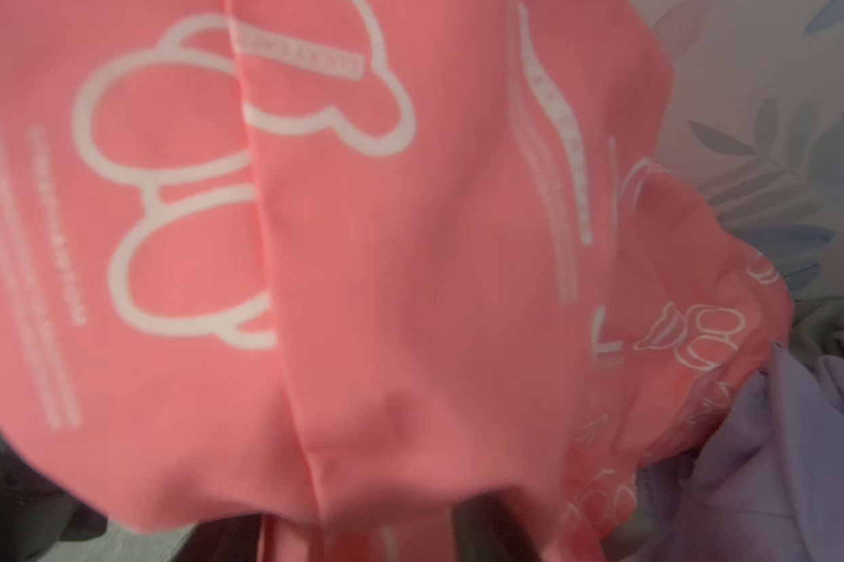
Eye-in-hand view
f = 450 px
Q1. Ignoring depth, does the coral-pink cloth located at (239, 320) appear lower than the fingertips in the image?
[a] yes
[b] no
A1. b

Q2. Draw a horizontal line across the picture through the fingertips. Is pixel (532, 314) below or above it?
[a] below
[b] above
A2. b

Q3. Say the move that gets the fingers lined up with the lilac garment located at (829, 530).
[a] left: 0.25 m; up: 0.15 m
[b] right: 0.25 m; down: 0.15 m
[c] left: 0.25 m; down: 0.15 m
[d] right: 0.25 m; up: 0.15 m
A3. b

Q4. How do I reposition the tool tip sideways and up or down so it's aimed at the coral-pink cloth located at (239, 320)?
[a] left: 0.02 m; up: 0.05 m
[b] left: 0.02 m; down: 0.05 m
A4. a

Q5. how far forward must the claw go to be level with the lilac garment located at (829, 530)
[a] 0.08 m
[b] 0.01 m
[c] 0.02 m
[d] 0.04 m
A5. a

